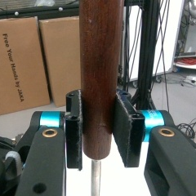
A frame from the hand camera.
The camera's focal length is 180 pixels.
* **distance camera to the point at (75, 138):** 0.08 m
* **dist the handle at (100, 73) to the point at (169, 91):** 2.34 m
* **further back: the handle at (100, 73) or the point at (47, 27):** The point at (47, 27)
